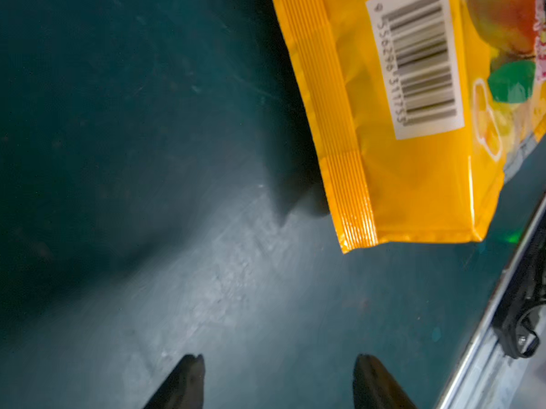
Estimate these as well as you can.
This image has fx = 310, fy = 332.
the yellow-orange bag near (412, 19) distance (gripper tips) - 116 millimeters.
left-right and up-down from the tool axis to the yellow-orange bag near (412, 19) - Right by 44 millimeters and up by 93 millimeters.
